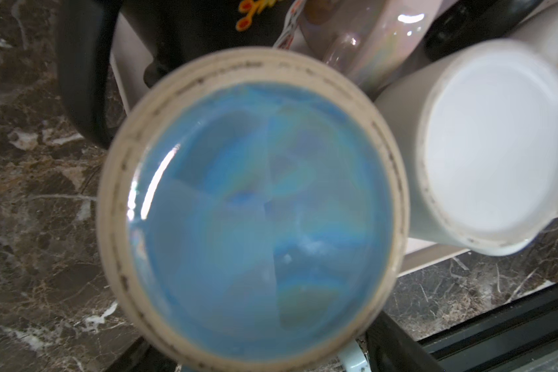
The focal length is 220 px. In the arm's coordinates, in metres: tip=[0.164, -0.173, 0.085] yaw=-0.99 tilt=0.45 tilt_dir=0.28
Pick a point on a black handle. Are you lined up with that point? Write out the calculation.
Black handle: pixel (87, 18)
Going straight down, the gripper lands at: (255, 263)
Offset right in the image ≈ -0.059 m
Offset up in the image ≈ 0.105 m
Image right, in the arm's axes = (cos(yaw), sin(yaw)) = (cos(-0.99), sin(-0.99)) = (0.549, -0.836)
Image up, in the arm's axes = (-sin(yaw), cos(yaw)) = (0.836, 0.549)
Move = offset right × image right + offset up × image up = -0.059 × (0.549, -0.836) + 0.105 × (0.836, 0.549) = (0.055, 0.107) m
New position = tip + move = (0.164, -0.173) + (0.055, 0.107) = (0.219, -0.066) m
Distance to move = √(0.055² + 0.107²) = 0.120 m
Lined up (within 0.02 m)? 0.120 ≥ 0.02, so no
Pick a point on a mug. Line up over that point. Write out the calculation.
Mug: pixel (481, 116)
Going straight down, the gripper lands at: (255, 263)
Offset right in the image ≈ 0.068 m
Offset up in the image ≈ 0.078 m
Image right, in the arm's axes = (cos(yaw), sin(yaw)) = (cos(-0.99), sin(-0.99)) = (0.549, -0.836)
Image up, in the arm's axes = (-sin(yaw), cos(yaw)) = (0.836, 0.549)
Move = offset right × image right + offset up × image up = 0.068 × (0.549, -0.836) + 0.078 × (0.836, 0.549) = (0.103, -0.014) m
New position = tip + move = (0.164, -0.173) + (0.103, -0.014) = (0.267, -0.187) m
Distance to move = √(0.103² + (-0.014)²) = 0.104 m
Lined up before moving (within 0.02 m)? 0.104 ≥ 0.02, so no
